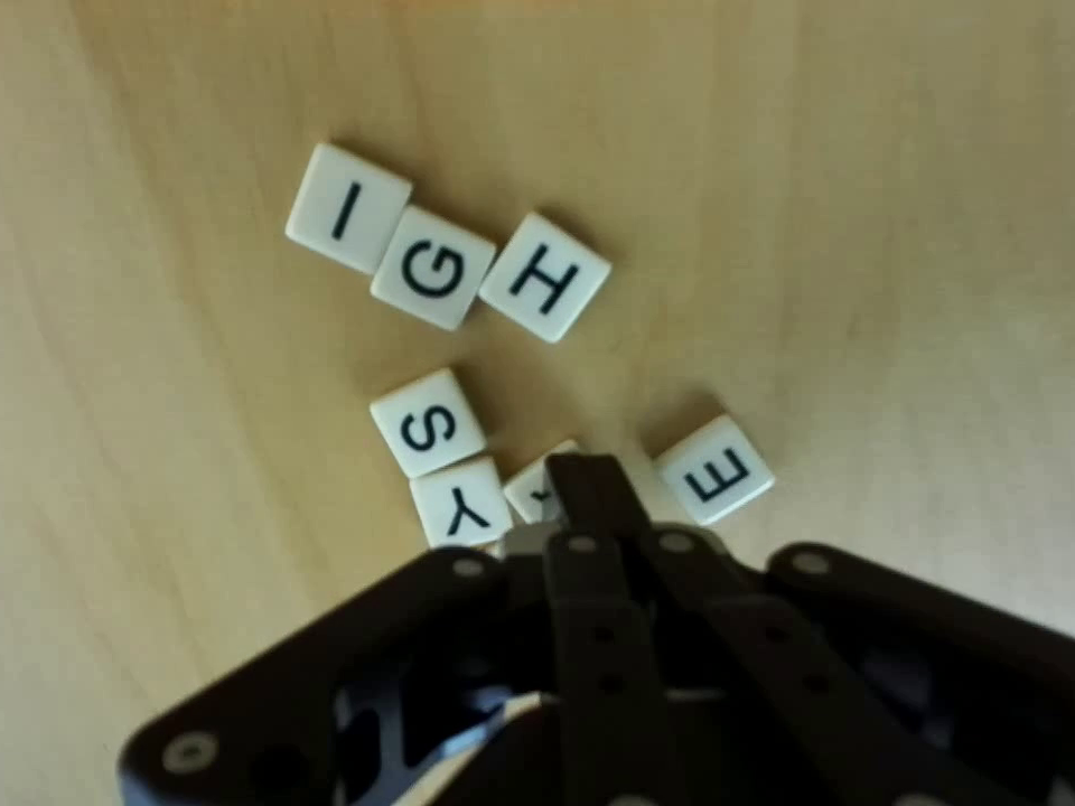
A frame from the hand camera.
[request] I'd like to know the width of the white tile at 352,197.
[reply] ~1.9 centimeters
